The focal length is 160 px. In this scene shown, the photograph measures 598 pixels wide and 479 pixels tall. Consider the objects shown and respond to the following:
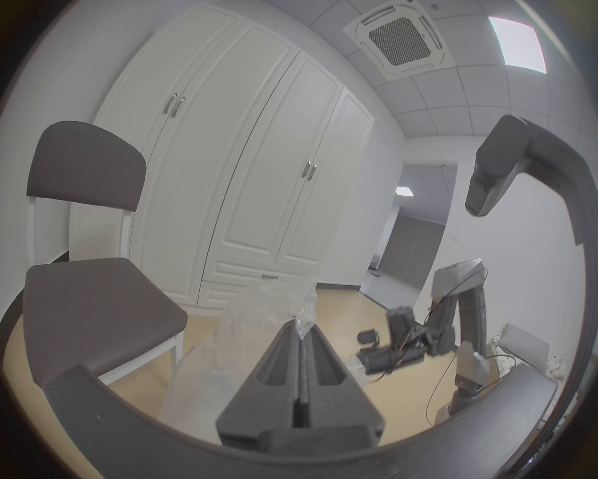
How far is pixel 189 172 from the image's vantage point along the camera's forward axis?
62.0cm

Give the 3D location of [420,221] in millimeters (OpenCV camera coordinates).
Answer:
(4974, -753, 5618)

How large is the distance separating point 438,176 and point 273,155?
4089mm

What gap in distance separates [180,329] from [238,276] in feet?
2.036

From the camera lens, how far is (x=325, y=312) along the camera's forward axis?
4.999 feet

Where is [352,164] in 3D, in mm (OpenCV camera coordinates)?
(397, -562, 1093)

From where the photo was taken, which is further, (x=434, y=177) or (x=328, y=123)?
(x=434, y=177)

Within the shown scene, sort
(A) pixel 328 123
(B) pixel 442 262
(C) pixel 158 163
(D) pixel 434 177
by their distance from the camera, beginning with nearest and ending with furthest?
1. (C) pixel 158 163
2. (A) pixel 328 123
3. (B) pixel 442 262
4. (D) pixel 434 177

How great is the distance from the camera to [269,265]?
981 mm

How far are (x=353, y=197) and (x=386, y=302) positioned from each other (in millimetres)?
1862

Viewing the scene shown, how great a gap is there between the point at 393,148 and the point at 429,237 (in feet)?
16.141

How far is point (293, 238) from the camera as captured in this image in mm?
1019

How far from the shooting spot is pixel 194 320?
0.787 meters

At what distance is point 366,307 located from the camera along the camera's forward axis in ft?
6.534

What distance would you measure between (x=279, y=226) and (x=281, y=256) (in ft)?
0.635

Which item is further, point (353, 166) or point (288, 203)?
point (353, 166)

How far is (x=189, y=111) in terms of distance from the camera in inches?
20.55

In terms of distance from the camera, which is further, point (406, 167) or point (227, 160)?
point (406, 167)

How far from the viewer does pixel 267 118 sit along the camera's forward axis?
71.4 cm

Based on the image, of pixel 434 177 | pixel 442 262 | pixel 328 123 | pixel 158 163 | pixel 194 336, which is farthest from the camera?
pixel 434 177

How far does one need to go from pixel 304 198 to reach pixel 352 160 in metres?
0.498

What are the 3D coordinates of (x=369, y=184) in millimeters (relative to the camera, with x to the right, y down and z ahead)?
(991, -784, 2078)

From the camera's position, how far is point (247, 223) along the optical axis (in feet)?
2.759
